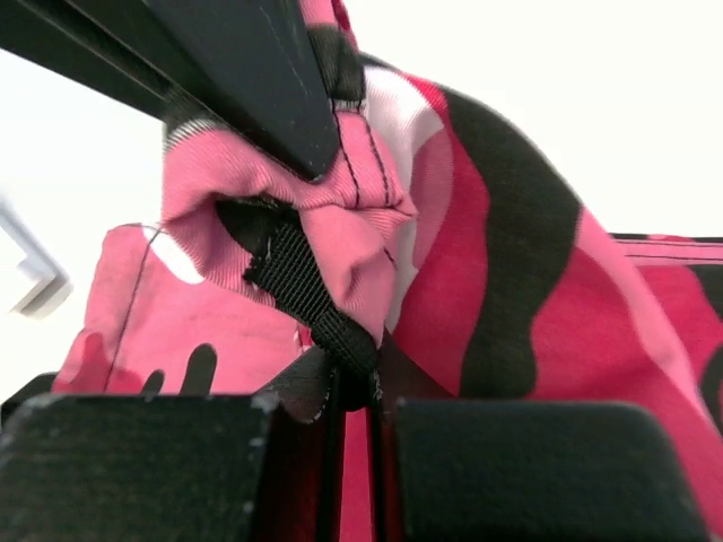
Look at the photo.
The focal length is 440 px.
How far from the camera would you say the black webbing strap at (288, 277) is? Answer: 3.8 in
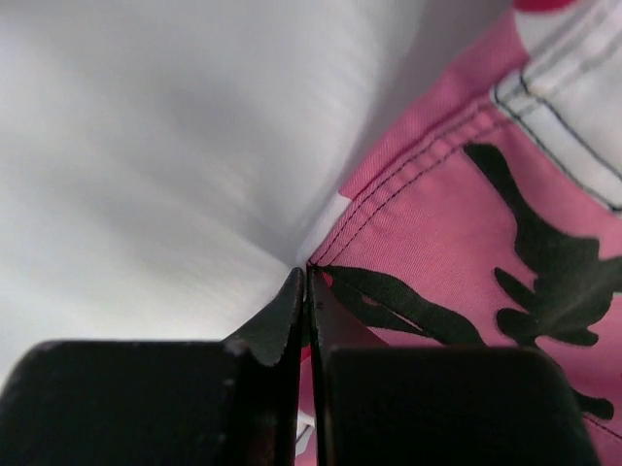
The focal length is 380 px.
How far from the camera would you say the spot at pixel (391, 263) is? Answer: 5.6 in
